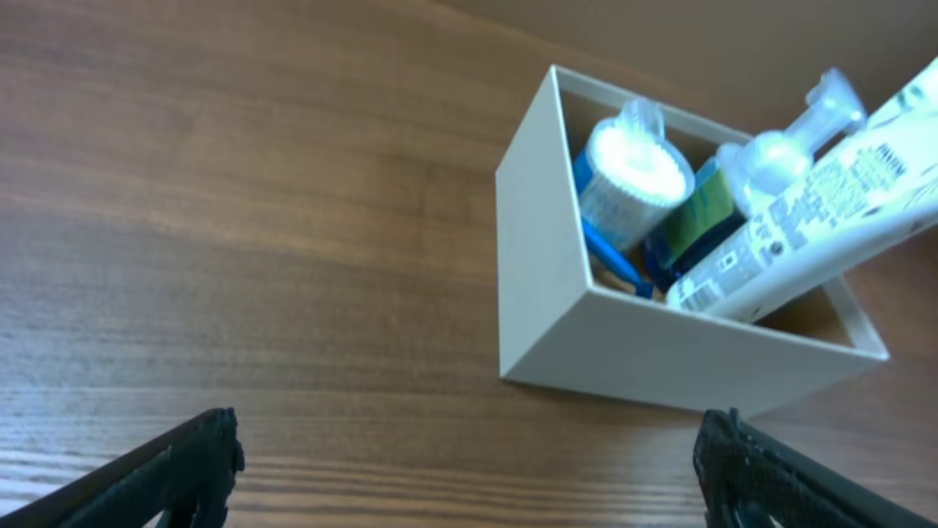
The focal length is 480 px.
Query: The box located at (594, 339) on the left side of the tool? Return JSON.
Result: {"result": false}
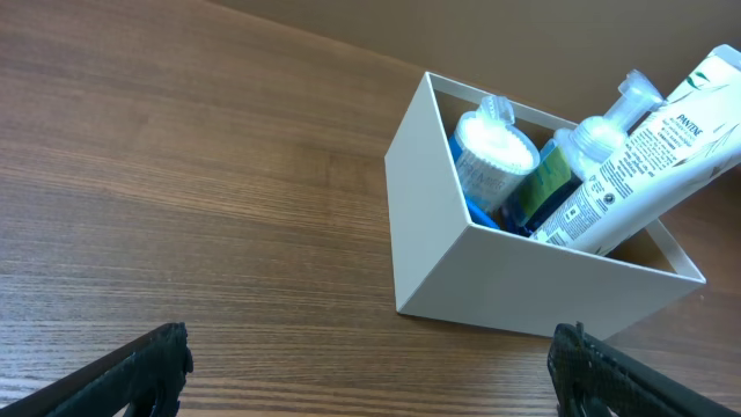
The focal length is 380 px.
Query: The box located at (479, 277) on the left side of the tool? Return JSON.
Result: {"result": false}
